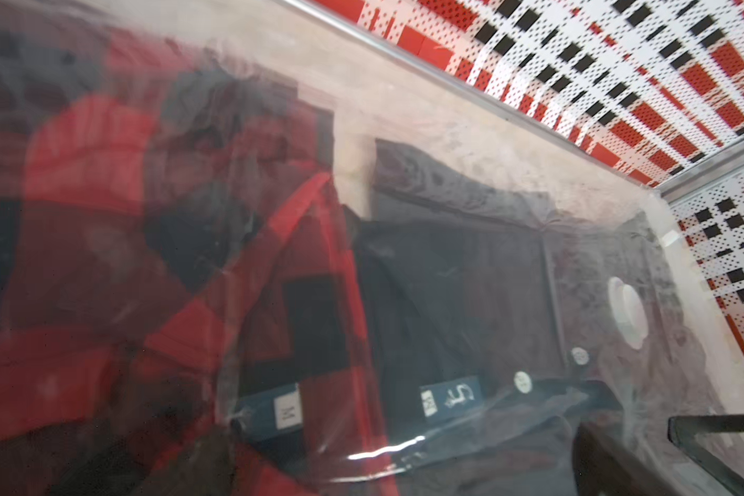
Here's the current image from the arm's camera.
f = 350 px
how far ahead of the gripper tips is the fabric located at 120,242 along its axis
approx. 2.0 inches
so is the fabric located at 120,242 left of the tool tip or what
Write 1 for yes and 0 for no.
1
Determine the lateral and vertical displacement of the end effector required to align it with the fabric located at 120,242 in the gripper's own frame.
left: 3.9 inches, up: 1.2 inches
